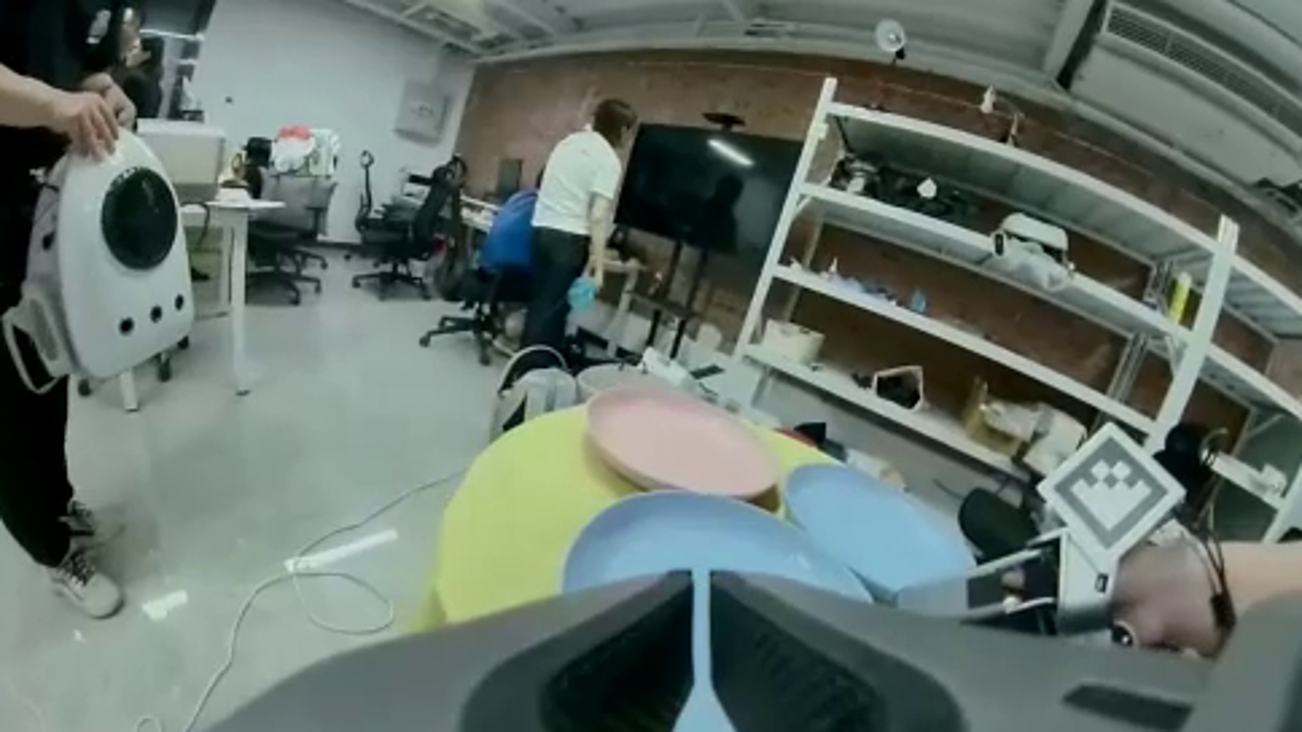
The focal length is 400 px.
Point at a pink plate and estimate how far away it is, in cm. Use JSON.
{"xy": [663, 440], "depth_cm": 52.6}
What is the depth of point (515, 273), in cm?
224.8
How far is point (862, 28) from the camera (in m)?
2.19
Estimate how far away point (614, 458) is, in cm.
40.8
